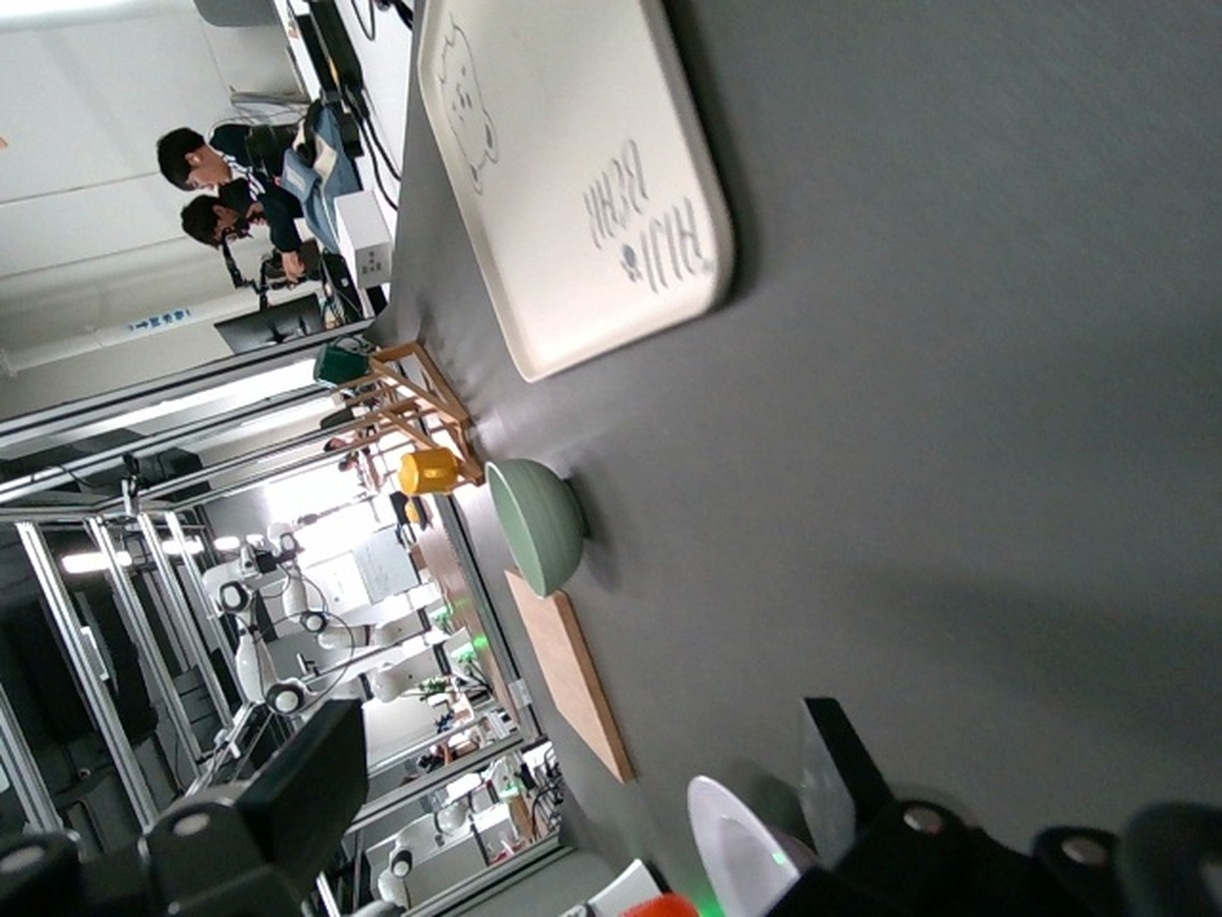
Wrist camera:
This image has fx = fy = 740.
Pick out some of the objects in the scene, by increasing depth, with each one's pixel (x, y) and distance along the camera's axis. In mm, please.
white rectangular tray: [577, 161]; 392 mm
white bowl: [749, 864]; 501 mm
green bowl: [541, 518]; 619 mm
wooden board: [552, 627]; 925 mm
yellow mug: [424, 470]; 1085 mm

